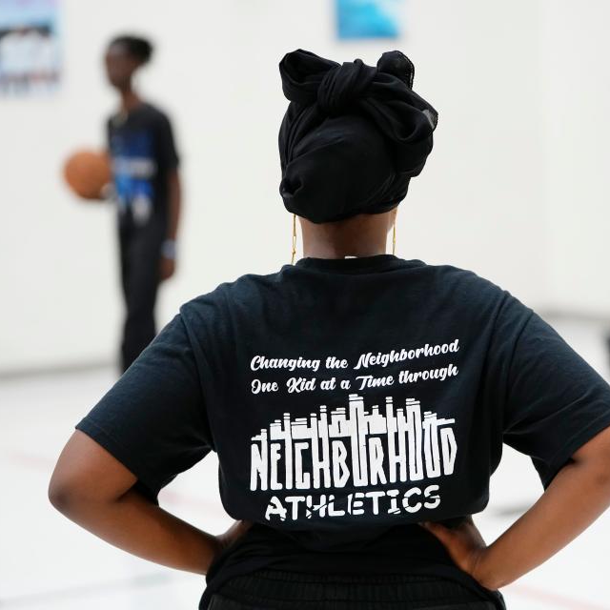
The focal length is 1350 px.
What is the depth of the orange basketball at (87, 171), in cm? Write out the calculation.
Endpoints: (87, 148), (87, 200)
Real size ≈ 27.6 cm
Apparent size = 200 − 148 = 52 px
Depth = focal length × real size / apparent size = 1350 × 27.6 / 52 = 716.5 cm
